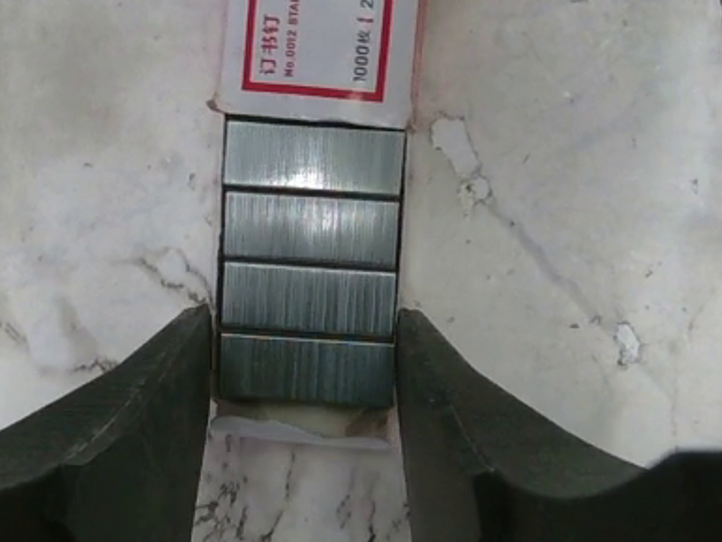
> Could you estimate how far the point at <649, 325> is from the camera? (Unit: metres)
approx. 0.153m
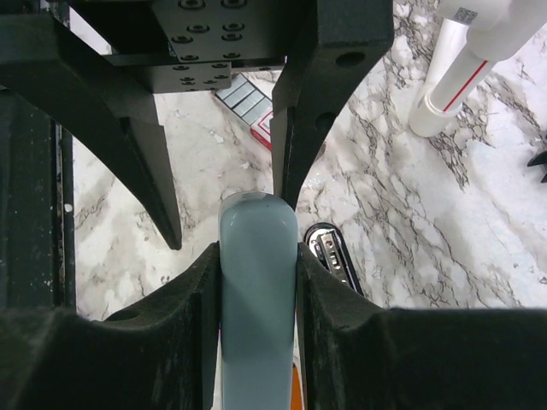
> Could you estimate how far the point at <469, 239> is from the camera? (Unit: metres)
approx. 0.306m
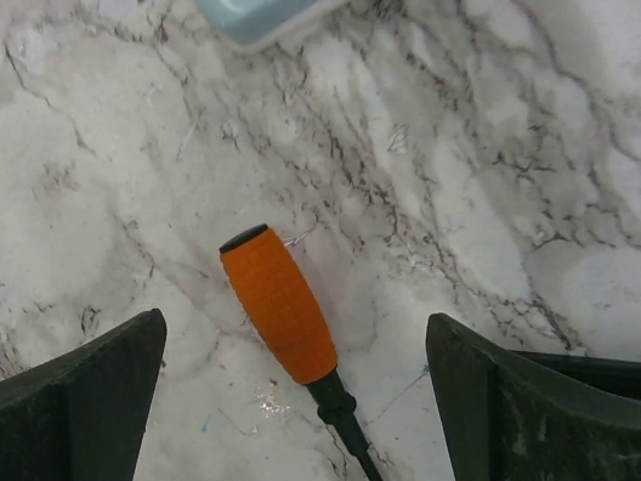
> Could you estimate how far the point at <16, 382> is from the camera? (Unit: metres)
approx. 0.090m
